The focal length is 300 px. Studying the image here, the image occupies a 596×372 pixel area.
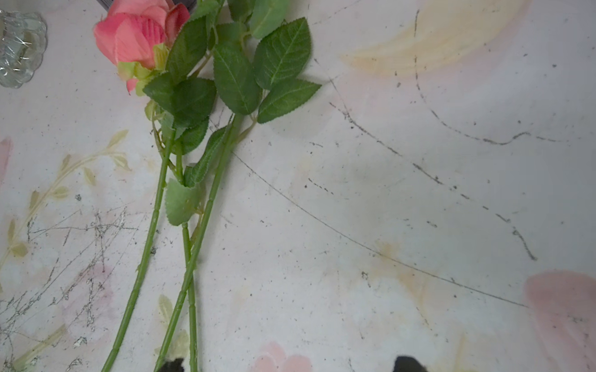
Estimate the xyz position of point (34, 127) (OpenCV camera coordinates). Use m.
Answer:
(-0.307, -0.063, 0.342)

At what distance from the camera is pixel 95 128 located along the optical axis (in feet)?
1.005

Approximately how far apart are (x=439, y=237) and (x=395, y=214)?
0.028 m

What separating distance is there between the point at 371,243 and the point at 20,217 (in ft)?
1.242

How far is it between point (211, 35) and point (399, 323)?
9.08 inches

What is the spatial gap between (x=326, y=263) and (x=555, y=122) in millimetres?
153

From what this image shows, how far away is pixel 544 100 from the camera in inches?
7.19

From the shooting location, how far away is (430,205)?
0.191 metres

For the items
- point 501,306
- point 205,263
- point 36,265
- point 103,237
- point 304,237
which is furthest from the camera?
point 36,265

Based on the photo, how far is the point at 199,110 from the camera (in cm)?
24.4

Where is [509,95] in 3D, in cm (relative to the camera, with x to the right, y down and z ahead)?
(12.6, -5.0, 18.9)

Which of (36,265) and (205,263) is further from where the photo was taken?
(36,265)

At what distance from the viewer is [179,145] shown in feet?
0.828

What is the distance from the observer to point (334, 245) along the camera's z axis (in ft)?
0.671

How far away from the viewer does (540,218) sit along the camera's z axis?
6.75 inches

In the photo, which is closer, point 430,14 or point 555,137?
point 555,137

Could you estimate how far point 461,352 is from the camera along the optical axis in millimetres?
170

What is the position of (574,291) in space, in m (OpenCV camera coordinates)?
(0.144, 0.052, 0.160)

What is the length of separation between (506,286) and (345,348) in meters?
0.098

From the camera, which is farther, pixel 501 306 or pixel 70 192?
pixel 70 192

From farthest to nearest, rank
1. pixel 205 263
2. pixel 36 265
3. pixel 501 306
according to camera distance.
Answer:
1. pixel 36 265
2. pixel 205 263
3. pixel 501 306

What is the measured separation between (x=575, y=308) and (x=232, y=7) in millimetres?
307

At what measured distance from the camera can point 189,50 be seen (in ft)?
0.726
